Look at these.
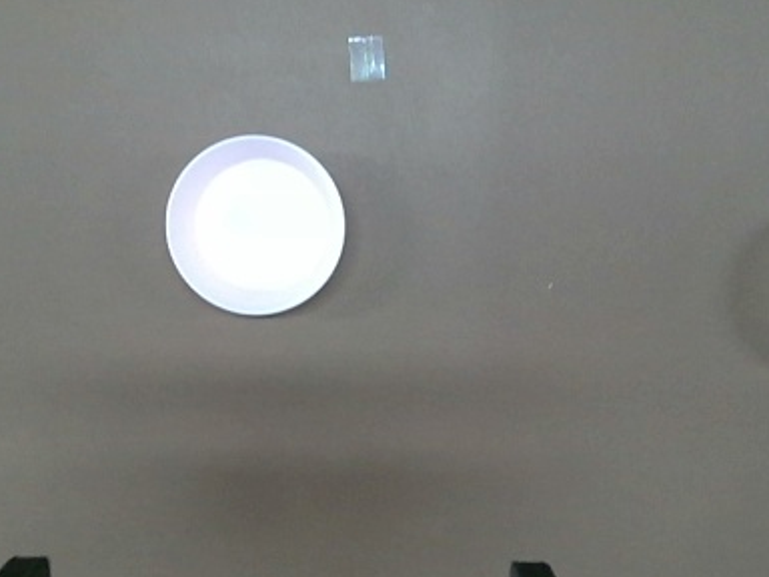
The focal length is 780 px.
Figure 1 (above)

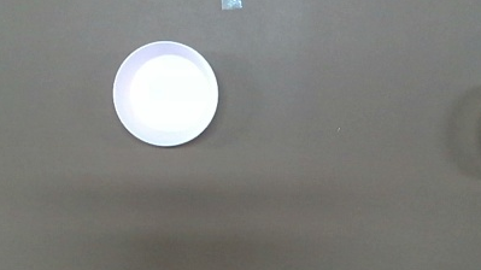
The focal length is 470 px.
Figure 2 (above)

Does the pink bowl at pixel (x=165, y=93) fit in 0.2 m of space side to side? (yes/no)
Yes
